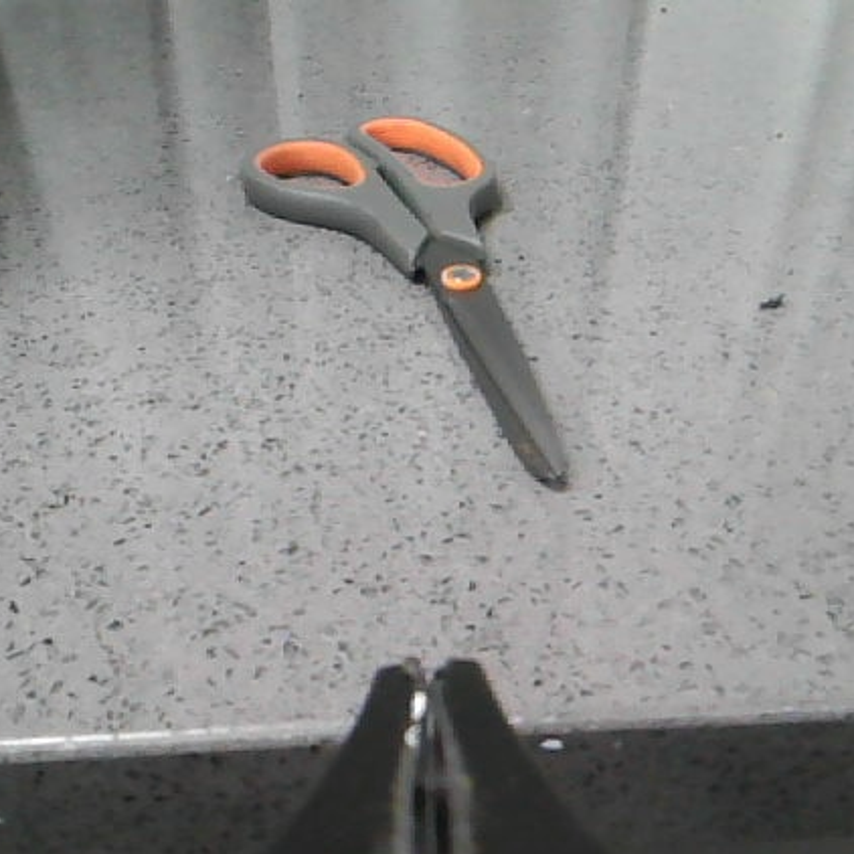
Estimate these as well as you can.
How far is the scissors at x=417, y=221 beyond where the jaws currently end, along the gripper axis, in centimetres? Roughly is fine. 20 centimetres.
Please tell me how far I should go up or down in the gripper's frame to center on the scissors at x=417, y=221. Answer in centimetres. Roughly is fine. Up 4 centimetres.
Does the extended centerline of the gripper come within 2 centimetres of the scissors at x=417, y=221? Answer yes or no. No.
